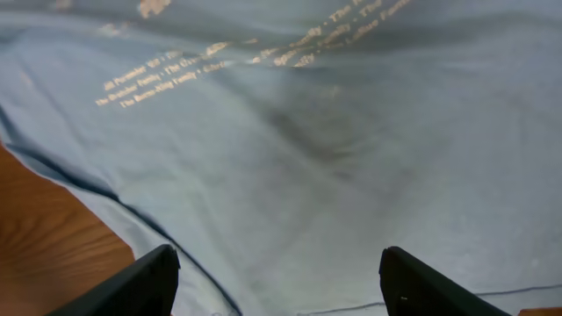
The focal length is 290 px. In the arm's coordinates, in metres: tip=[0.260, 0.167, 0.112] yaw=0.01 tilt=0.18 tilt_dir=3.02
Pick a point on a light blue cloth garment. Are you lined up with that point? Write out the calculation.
Light blue cloth garment: pixel (309, 145)
Where the gripper would land: (309, 139)
Offset right in the image ≈ 0.000 m
Offset up in the image ≈ -0.005 m
Image right, in the arm's axes = (cos(yaw), sin(yaw)) = (cos(0.01), sin(0.01)) = (1.000, 0.010)
Image up, in the arm's axes = (-sin(yaw), cos(yaw)) = (-0.010, 1.000)
Move = offset right × image right + offset up × image up = 0.000 × (1.000, 0.010) + (-0.005) × (-0.010, 1.000) = (0.000, -0.005) m
New position = tip + move = (0.260, 0.167) + (0.000, -0.005) = (0.260, 0.162) m
Length of the move = √(0.000² + (-0.005)²) = 0.005 m
Lined up (within 0.02 m)? 0.005 < 0.02, so yes
